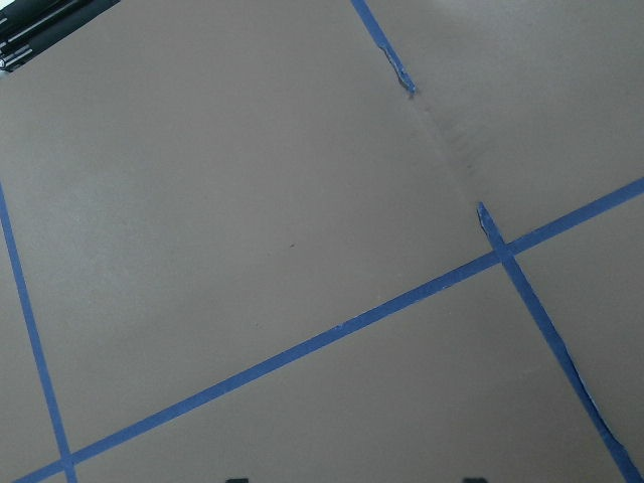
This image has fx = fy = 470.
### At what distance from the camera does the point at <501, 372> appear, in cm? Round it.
Around 33 centimetres

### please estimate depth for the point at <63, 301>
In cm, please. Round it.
Around 43 centimetres

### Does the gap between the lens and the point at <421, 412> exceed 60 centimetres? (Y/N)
N

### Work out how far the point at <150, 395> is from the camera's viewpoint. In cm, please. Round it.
Around 39 centimetres

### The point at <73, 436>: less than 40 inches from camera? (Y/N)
Y

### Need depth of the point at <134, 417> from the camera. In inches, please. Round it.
Around 16 inches

